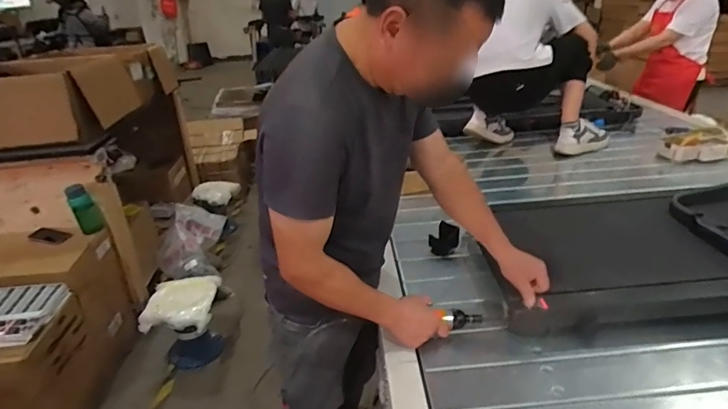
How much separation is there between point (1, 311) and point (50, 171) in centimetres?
61.6

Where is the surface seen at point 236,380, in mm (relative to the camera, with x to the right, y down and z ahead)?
(-521, 717, 1915)

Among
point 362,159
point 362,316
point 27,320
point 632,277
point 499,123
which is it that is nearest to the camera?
point 362,159

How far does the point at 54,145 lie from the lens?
1.900 meters

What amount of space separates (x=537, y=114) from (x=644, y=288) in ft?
4.790

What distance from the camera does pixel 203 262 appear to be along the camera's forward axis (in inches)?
97.71

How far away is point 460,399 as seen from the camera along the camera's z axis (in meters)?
0.855

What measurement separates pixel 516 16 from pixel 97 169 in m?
1.857

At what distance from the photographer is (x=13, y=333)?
5.001ft

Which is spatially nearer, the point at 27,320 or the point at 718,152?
the point at 27,320

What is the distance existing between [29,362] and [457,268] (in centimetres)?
138.3

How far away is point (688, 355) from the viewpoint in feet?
3.058

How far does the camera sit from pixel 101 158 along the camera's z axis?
198.7cm

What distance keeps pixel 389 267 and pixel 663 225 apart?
27.87 inches

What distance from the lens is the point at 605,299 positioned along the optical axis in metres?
0.972

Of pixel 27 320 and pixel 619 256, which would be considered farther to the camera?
pixel 27 320

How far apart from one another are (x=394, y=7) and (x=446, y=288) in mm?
710

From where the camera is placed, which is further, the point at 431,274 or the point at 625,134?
the point at 625,134

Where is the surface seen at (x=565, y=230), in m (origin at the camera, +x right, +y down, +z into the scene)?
(0.504, 0.064, 1.174)

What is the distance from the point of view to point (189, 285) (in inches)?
81.27

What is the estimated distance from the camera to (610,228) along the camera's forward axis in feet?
3.868

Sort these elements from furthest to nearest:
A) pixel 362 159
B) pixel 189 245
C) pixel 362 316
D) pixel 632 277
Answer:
pixel 189 245 → pixel 632 277 → pixel 362 316 → pixel 362 159

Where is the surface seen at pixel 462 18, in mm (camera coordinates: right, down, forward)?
(143, -270, 681)
